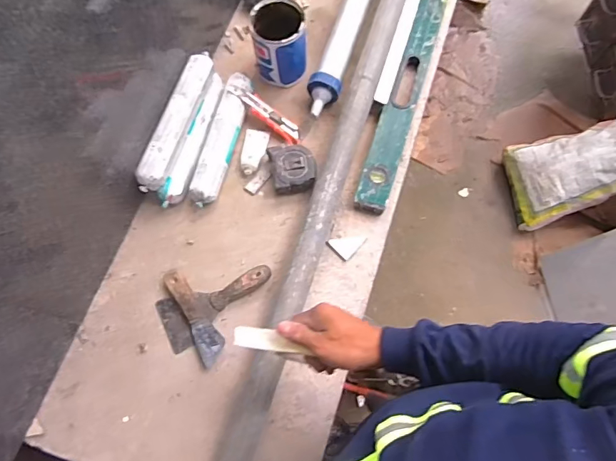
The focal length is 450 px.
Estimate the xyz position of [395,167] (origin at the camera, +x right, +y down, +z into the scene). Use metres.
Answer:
(0.160, -0.115, 0.830)

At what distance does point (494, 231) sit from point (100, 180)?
138.5cm

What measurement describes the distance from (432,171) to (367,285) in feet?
3.494

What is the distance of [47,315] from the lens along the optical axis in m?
0.661

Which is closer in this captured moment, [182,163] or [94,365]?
[94,365]

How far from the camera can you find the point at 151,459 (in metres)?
0.689

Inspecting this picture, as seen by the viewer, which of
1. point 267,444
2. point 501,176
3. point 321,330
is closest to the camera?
point 321,330

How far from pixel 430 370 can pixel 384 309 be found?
1.108m

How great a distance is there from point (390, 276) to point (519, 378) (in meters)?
1.166

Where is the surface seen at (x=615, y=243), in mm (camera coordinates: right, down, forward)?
(886, 38, 1292)

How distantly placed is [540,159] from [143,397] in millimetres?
1392

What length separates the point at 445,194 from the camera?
1689 millimetres

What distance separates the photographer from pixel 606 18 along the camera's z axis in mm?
1563

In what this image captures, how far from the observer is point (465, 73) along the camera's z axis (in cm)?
185.0

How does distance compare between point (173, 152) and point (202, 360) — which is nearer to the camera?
point (202, 360)

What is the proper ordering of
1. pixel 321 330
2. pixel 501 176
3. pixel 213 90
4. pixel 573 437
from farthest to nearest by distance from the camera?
pixel 501 176, pixel 213 90, pixel 321 330, pixel 573 437

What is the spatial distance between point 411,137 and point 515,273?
0.964 m

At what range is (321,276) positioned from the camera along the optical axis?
30.57 inches

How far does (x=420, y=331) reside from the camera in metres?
0.472

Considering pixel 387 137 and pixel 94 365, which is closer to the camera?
pixel 94 365

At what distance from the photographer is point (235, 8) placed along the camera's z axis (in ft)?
3.240

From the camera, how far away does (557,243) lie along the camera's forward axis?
1.513m

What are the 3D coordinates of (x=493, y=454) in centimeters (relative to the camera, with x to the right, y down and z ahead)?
(10.1, 12.2, 23.8)
